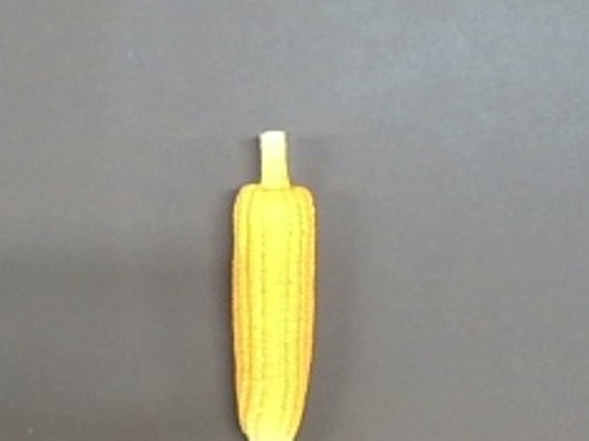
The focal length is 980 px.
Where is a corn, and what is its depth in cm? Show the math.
Pixel: (273, 215)
Edges: (232, 307), (313, 307)
Apparent size = 313 − 232 = 81 px
Physical size ≈ 4.7 cm
Depth = focal length × physical size ÷ apparent size = 980 × 4.7 ÷ 81 = 56.9 cm
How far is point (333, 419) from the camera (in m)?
0.618
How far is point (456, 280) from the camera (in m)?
0.593
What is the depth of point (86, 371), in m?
0.619
